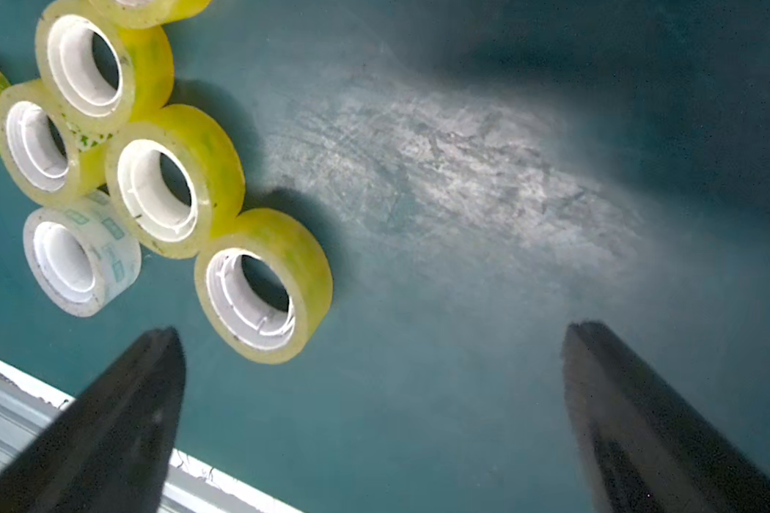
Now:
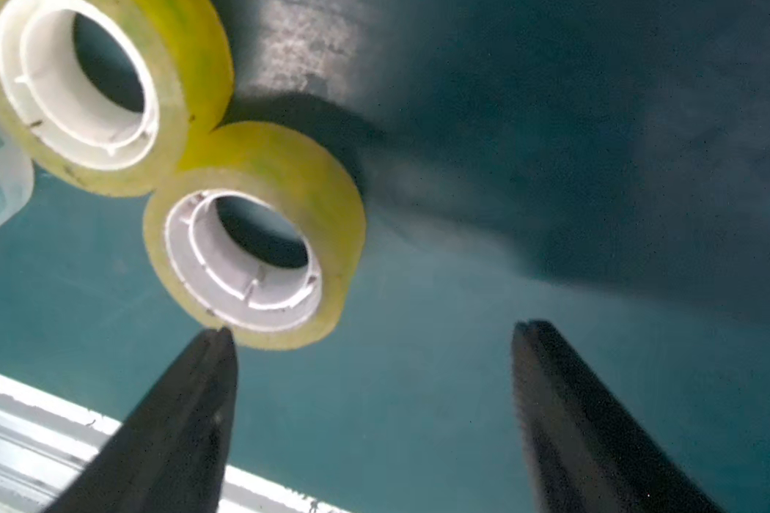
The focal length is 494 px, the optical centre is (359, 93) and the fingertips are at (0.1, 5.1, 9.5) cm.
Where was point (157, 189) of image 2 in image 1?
[200, 251]
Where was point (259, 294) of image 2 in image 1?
[267, 326]
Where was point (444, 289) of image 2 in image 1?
[387, 320]
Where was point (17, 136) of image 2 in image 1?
[130, 227]
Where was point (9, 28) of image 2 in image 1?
[126, 162]
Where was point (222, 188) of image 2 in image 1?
[234, 248]
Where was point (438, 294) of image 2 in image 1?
[385, 325]
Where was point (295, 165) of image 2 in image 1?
[278, 232]
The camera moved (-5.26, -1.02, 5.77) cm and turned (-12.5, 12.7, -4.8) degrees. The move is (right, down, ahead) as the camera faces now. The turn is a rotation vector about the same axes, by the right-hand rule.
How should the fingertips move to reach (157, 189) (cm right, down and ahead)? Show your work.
Match in image 1: (200, 251)
Lens distortion: small
Corrected for the turn = (200, 251) rotated by (12.5, -12.7, 4.8) degrees = (68, 129)
Shift in x = 68 − 157 = -89 px
Pixels from centre = 68 − 359 = -291 px
Depth = (focal length × move right − pixels from centre × move ahead) ÷ shift = (494 × (-5.26) − (-291) × 5.77) ÷ (-89) = (-2598.44 − (-1679.07)) ÷ (-89) = -919.37 ÷ (-89) = 10.3 cm
Right of the camera = (x − centre x) × depth ÷ focal length = (157 − 359) × 10.3 ÷ 494 = -4.2 cm
Down from the camera = (y − centre y) × depth ÷ focal length = (189 − 93) × 10.3 ÷ 494 = 2.0 cm
Offset = (right, down, depth) − fingertips = (-4.2, 2.0, 10.3) − (0.1, 5.1, 9.5) = (-4.3, -3.1, 0.8) cm
Would closing now pinch that exact spot? no
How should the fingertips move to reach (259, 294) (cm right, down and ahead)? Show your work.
Match in image 1: (267, 326)
Lens distortion: small
Corrected for the turn = (267, 326) rotated by (12.5, -12.7, 4.8) degrees = (143, 203)
Shift in x = 143 − 259 = -116 px
Pixels from centre = 143 − 359 = -216 px
Depth = (focal length × move right − pixels from centre × move ahead) ÷ shift = (494 × (-5.26) − (-216) × 5.77) ÷ (-116) = (-2598.44 − (-1246.32)) ÷ (-116) = -1352.12 ÷ (-116) = 11.7 cm
Right of the camera ≈ -2.3 cm
Down from the camera ≈ 4.4 cm
Offset = (right, down, depth) − fingertips = (-2.3, 4.4, 11.7) − (0.1, 5.1, 9.5) = (-2.4, -0.7, 2.2) cm
Would closing now pinch that exact spot? no
